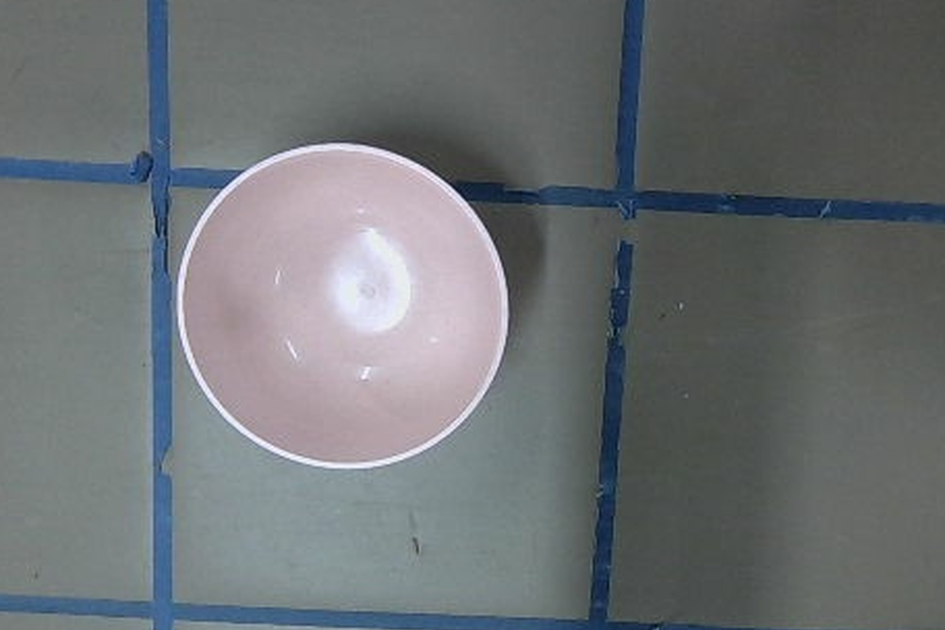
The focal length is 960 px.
- Before the grasp: does the pink bowl @ 345,295 fit within a 8 inches grip aperture? (yes/no)
- Yes.
